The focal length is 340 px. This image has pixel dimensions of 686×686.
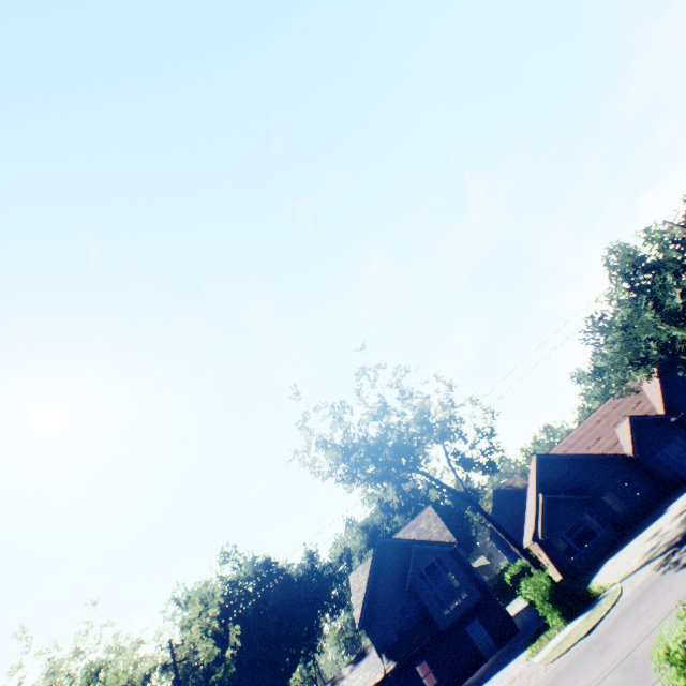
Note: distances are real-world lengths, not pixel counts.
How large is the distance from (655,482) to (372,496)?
5418 centimetres

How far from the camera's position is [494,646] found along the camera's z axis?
25906 millimetres

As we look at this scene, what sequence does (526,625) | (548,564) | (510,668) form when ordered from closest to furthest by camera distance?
(510,668) → (526,625) → (548,564)

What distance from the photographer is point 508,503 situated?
56.2 meters

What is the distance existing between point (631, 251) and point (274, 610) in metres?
66.1

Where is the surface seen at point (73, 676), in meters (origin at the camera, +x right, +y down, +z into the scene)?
(-21.79, 26.98, 27.72)

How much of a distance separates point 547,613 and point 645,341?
21.9 metres

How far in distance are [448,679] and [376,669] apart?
220 inches

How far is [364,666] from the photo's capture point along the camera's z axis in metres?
29.4

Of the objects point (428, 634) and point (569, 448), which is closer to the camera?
point (428, 634)

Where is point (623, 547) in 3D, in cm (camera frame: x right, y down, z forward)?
(1911, 1392, 2339)

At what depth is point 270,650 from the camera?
50.9m

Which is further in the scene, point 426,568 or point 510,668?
point 426,568

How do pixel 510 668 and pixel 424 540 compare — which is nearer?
pixel 510 668

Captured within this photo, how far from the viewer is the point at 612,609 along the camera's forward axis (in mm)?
15500

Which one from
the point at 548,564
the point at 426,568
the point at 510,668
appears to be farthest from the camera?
the point at 426,568

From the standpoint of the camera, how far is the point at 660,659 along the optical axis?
5.76 meters

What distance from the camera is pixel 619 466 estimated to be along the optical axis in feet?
94.8

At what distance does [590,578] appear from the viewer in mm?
23141

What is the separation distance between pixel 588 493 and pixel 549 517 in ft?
13.8

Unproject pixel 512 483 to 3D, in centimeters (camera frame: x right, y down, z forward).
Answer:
(3001, 2490, 6059)

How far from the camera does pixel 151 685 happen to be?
27703 mm

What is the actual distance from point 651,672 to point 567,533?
31.5 m
